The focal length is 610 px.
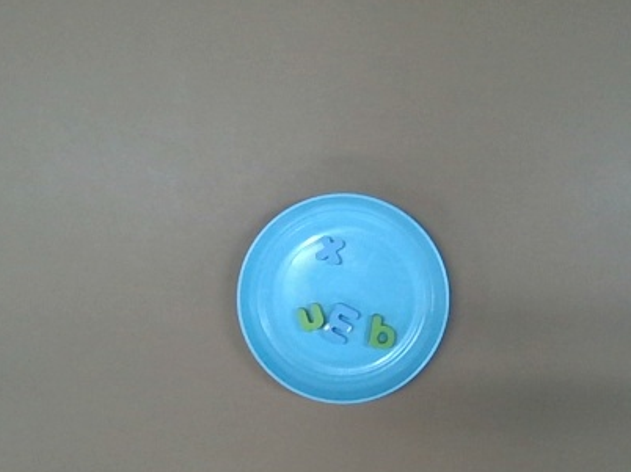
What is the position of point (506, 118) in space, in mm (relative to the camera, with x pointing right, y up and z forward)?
(181, 111, 587)

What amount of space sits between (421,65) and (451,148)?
3.28 inches

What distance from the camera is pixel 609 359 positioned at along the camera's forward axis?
581 millimetres

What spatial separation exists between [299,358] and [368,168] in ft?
0.644

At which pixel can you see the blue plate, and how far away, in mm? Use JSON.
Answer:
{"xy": [408, 259], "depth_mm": 584}

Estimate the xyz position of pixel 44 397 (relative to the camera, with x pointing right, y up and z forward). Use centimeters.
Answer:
(-27.8, -16.6, 61.1)

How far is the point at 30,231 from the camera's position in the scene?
611 mm

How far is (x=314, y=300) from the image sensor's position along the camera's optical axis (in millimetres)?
591

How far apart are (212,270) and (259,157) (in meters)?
0.120

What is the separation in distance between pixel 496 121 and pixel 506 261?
0.133 meters

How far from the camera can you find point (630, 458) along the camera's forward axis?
1.902 feet

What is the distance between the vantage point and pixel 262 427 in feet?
1.967

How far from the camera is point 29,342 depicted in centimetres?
61.2

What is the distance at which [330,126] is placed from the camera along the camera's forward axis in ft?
1.955

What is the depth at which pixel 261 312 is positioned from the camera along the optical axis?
588mm
